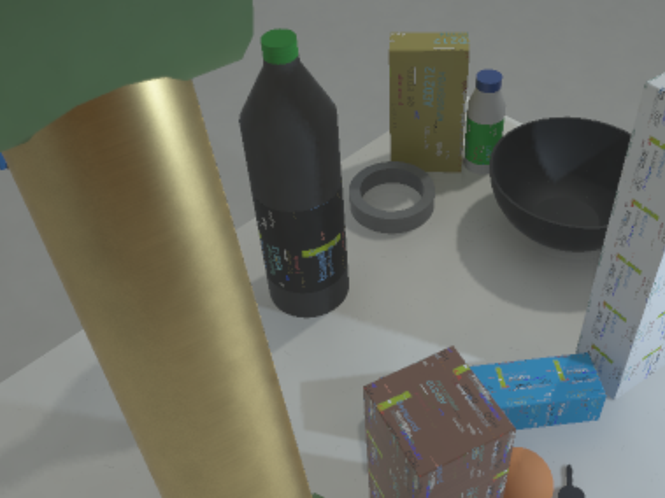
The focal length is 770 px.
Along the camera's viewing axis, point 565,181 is 36 inches out.
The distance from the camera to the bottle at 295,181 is 27 inches.
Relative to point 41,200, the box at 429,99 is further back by 25 inches.
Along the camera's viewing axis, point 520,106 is 87 inches out.
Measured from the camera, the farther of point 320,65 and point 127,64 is point 320,65.
